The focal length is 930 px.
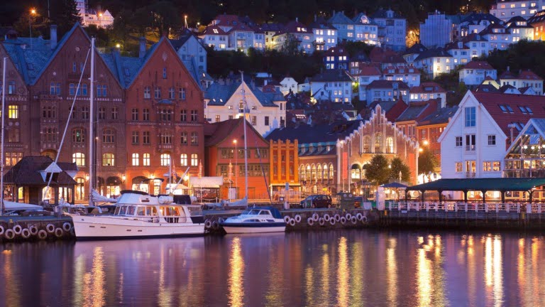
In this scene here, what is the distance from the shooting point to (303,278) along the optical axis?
5075cm

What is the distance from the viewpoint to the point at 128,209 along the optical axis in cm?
7081

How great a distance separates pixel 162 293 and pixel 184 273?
7.26m

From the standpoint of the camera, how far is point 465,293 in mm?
45062

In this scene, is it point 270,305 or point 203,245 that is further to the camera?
point 203,245

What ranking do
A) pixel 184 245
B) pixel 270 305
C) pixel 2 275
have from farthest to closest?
pixel 184 245 → pixel 2 275 → pixel 270 305

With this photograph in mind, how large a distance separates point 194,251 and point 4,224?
14982 mm

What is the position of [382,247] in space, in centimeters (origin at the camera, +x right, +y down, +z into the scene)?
(797, 679, 6738)

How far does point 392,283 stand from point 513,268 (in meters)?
9.86

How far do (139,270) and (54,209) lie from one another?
77.1 feet

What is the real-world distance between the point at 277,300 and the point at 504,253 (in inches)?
974

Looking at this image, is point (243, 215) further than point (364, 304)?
Yes

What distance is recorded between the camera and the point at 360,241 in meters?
71.8

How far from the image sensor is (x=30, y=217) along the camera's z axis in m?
72.4

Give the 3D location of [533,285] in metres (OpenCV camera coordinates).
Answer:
(13.34, 6.74, 47.75)

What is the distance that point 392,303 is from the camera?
1660 inches

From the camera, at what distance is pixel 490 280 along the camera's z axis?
164ft

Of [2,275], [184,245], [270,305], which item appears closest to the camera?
[270,305]

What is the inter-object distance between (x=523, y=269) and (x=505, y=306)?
43.3ft

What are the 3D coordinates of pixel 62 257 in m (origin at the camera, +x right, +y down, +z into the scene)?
(-13.24, 6.57, 58.94)

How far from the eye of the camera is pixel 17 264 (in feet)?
180

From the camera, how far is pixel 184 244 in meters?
68.4

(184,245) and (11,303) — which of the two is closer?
(11,303)
